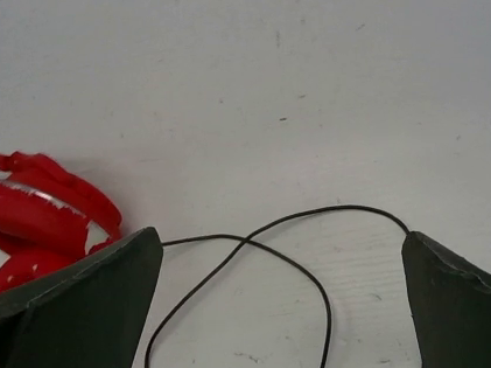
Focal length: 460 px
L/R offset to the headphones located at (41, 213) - Left: 14.1 cm.
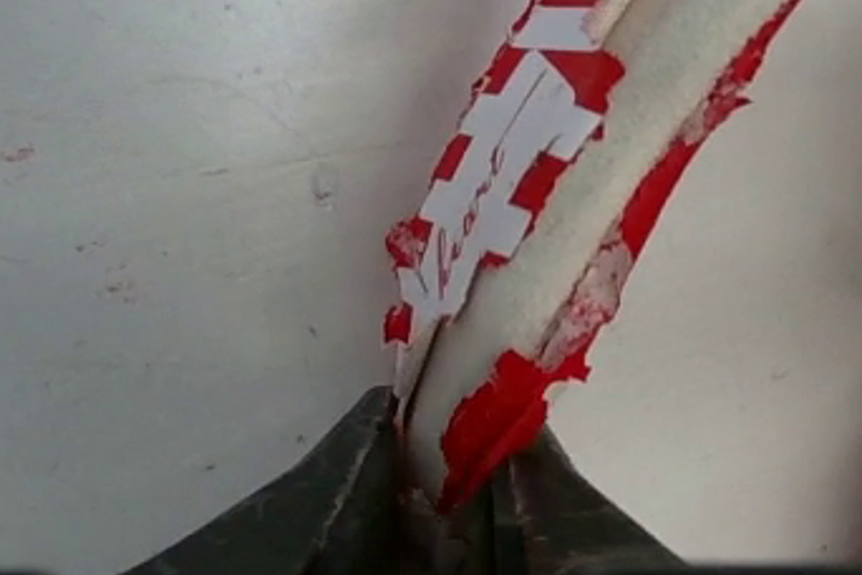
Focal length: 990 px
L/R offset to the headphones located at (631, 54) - Right: 2.1 cm.
